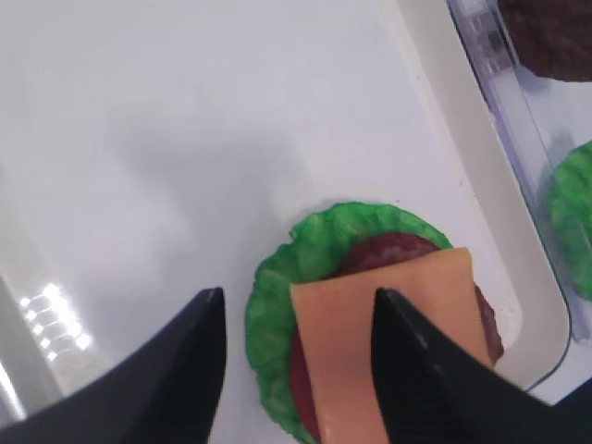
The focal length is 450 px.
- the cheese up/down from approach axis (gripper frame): 26 mm down
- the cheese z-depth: 164 mm
